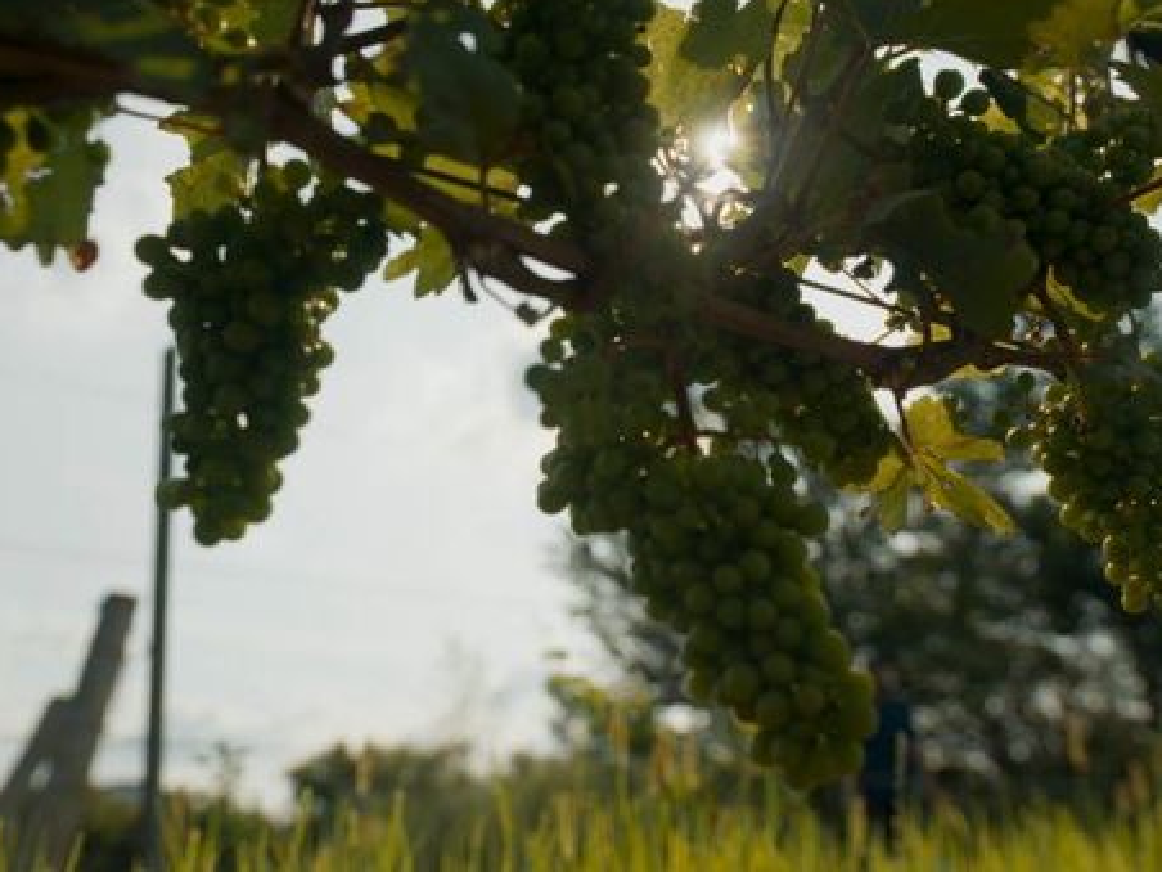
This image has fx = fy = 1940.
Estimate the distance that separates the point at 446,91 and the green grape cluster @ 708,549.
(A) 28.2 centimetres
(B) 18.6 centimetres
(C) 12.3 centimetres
(B) 18.6 centimetres
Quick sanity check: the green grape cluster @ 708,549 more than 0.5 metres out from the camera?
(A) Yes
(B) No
(A) Yes
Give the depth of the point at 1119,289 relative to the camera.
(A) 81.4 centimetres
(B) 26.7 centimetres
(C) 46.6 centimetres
(A) 81.4 centimetres
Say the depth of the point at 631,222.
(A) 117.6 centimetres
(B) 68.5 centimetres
(B) 68.5 centimetres
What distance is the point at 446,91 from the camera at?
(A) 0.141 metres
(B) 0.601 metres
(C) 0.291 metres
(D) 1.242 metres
(B) 0.601 metres
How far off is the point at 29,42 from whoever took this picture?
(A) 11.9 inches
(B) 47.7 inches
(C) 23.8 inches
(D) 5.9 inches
(C) 23.8 inches
